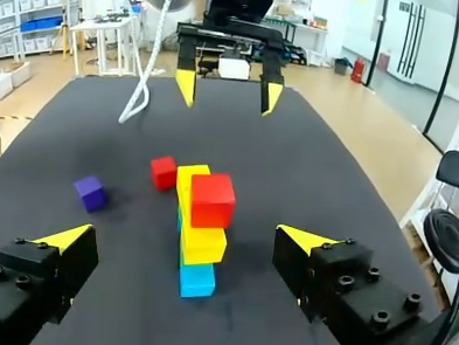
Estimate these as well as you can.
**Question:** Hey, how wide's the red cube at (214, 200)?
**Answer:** 0.030 meters.

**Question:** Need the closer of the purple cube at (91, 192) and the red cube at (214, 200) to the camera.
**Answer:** The red cube.

